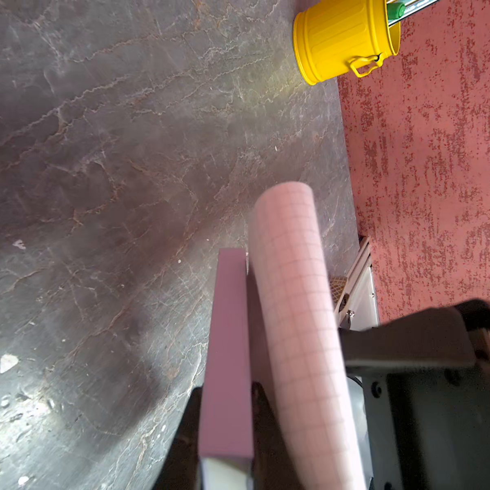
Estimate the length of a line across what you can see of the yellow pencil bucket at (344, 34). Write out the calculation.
True size ≈ 13.9 cm
Edge pixels: (294, 46), (399, 29)
Size in the image = sqrt((399 - 294)^2 + (46 - 29)^2) = 106 px
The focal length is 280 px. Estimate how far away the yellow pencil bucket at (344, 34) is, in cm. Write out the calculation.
Depth = focal length * true size / size in the image = 280 * 13.9 / 106 = 36.7 cm
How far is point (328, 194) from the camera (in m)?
0.484
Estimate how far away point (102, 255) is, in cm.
18.6
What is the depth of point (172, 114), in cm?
23.0
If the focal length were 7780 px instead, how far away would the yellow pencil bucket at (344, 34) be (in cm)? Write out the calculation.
Depth = focal length * true size / size in the image = 7780 * 13.9 / 106 = 1020.2 cm
